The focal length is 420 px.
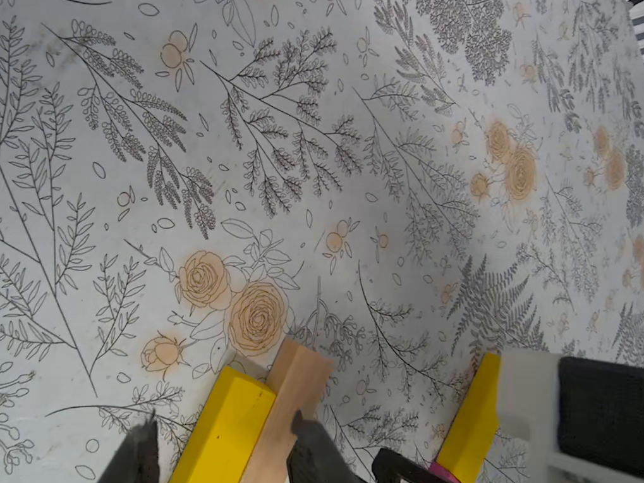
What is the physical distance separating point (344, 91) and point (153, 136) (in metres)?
0.12

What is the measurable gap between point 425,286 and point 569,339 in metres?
0.23

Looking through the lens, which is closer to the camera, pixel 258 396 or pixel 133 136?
pixel 133 136

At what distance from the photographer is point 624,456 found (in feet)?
0.56

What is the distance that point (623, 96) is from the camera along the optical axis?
0.51m

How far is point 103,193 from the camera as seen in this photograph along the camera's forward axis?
0.17 m

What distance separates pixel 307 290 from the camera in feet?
0.85

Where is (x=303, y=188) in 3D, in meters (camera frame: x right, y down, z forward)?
(-0.012, -0.029, 0.249)

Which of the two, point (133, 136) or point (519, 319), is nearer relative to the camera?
point (133, 136)

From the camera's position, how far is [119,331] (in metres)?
0.19

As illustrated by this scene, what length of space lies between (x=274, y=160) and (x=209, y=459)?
147 millimetres

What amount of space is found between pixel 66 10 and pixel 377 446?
12.06 inches

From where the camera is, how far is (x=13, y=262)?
153 mm

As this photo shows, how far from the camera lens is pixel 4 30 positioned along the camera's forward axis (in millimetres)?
138

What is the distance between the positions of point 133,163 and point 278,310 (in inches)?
4.47

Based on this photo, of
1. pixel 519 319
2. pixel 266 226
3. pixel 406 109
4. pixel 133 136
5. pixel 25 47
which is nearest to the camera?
pixel 25 47

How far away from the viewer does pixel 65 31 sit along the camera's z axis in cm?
15.3

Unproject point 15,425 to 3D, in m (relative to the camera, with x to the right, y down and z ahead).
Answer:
(-0.128, 0.074, 0.162)

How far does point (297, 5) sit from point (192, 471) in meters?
0.23

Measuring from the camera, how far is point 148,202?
188 mm

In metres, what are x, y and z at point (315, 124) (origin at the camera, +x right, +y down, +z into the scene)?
(-0.005, -0.064, 0.249)

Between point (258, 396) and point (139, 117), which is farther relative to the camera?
point (258, 396)

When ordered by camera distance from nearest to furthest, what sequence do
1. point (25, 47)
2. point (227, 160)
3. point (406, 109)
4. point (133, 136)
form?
point (25, 47), point (133, 136), point (227, 160), point (406, 109)
